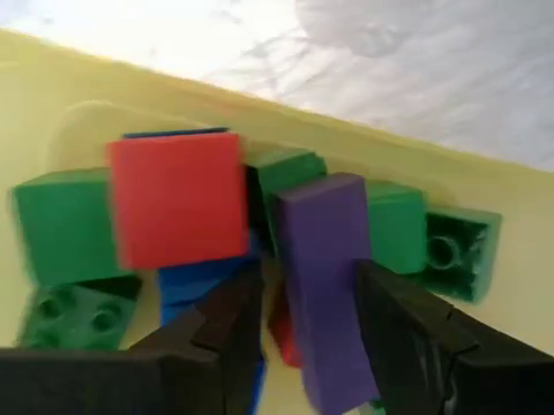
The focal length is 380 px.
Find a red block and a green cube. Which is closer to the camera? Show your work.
Red block: at (178, 182), depth: about 9.3 cm
Green cube: at (395, 200), depth: about 12.6 cm
Depths: 9.3 < 12.6
Closer: red block
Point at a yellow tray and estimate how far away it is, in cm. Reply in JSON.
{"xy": [10, 105], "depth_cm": 12.4}
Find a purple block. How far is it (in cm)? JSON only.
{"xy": [321, 208], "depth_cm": 10.5}
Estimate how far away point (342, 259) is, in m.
0.110
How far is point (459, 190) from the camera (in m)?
0.168
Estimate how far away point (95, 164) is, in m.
0.132
